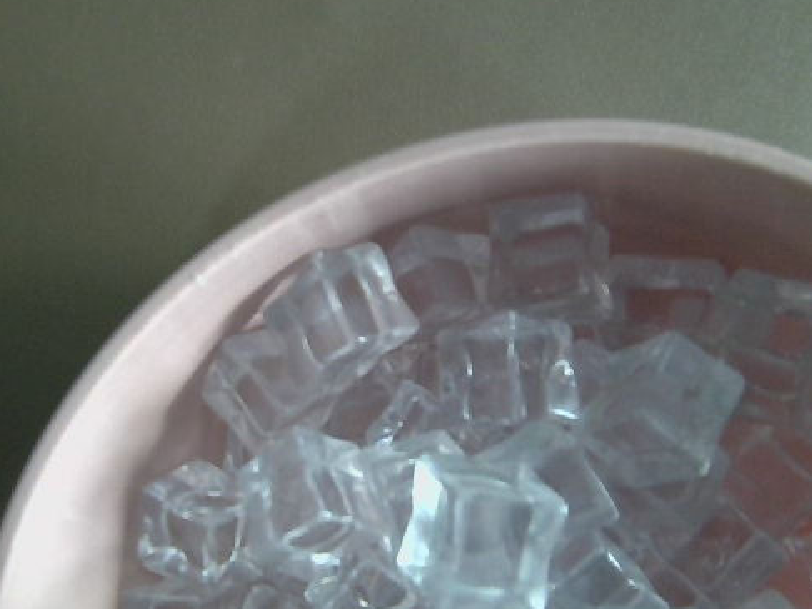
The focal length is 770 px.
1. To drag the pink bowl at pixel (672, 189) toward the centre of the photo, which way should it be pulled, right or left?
left
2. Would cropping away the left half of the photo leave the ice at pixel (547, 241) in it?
yes
